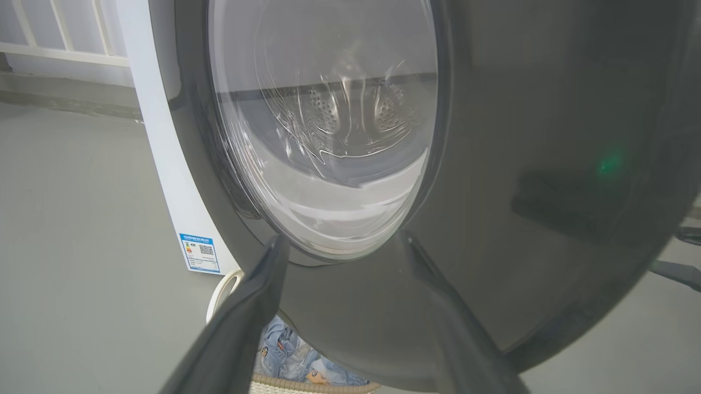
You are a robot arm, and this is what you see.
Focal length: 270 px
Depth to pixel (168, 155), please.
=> 420mm
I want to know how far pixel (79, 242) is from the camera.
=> 601mm
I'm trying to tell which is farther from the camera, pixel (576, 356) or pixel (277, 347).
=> pixel (576, 356)
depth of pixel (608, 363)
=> 565mm
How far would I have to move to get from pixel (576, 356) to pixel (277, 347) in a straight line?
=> 643mm
